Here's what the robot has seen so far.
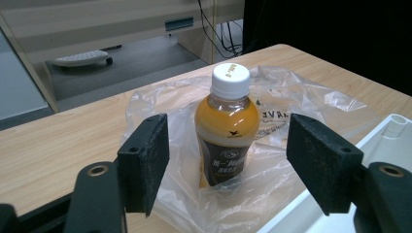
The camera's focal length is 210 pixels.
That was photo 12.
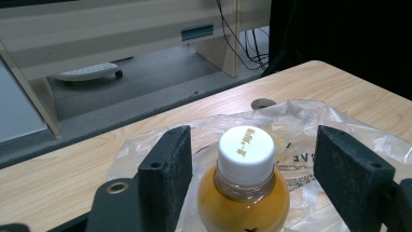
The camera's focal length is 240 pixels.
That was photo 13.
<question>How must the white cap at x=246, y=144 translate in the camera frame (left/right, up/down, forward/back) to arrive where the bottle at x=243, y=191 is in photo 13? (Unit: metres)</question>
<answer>Left by 0.001 m, down by 0.025 m, forward by 0.003 m.</answer>
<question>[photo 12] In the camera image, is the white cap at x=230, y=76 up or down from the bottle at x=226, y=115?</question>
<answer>Up.</answer>
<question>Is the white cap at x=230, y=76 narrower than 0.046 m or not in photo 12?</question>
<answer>Yes.</answer>
